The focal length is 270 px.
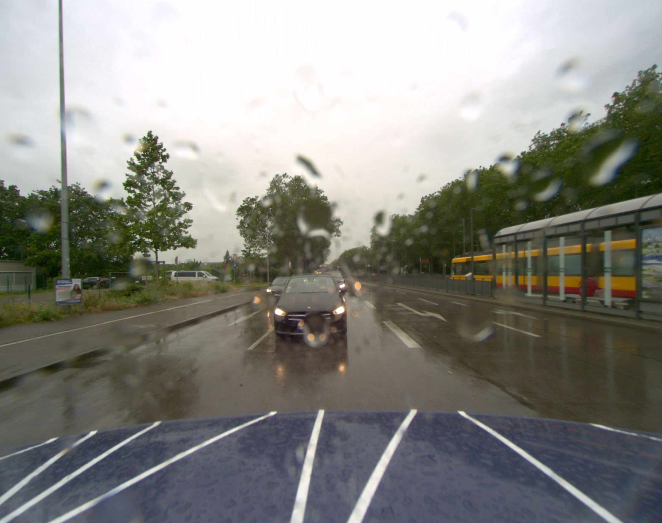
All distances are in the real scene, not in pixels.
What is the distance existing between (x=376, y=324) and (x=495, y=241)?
307 inches

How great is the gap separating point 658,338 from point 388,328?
5.75m

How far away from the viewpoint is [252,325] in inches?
348

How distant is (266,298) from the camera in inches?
693

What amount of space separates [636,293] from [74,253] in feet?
183

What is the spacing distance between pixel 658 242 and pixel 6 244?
62.4 m

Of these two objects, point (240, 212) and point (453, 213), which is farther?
point (453, 213)

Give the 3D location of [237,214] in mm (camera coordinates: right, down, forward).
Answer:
(-16600, -8160, 47798)

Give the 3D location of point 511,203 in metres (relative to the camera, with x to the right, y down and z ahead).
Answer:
(23.30, -7.40, 36.61)

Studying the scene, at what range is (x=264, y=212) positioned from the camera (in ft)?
142

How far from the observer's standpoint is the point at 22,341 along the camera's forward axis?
6.11m

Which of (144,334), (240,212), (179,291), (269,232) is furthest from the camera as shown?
(240,212)

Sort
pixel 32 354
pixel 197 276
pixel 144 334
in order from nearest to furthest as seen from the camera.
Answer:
pixel 32 354 < pixel 144 334 < pixel 197 276

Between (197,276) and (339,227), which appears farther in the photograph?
(339,227)

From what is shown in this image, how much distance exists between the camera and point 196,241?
1615cm

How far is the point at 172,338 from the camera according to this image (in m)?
7.28

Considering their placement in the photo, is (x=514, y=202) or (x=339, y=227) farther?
(x=339, y=227)

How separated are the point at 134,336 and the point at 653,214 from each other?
43.6 feet

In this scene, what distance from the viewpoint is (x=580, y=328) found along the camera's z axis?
7.66m

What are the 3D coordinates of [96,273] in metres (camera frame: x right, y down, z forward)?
(-34.89, 1.78, 39.14)

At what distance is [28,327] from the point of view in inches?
297

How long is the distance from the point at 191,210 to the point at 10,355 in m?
11.6

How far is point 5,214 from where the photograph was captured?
39.5m
